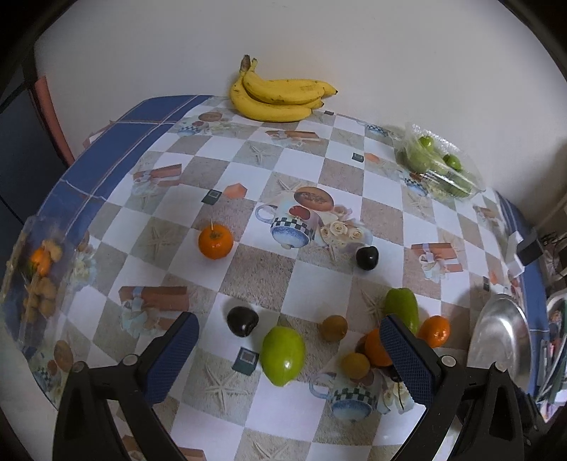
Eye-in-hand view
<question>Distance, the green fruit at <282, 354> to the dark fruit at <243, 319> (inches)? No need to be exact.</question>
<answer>~2in</answer>
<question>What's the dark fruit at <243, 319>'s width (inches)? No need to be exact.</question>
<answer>Approximately 1in.</answer>
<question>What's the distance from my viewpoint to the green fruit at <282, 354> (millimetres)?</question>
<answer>It's about 160mm away.</answer>
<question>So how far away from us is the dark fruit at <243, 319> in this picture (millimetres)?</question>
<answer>I'd say 182mm.</answer>
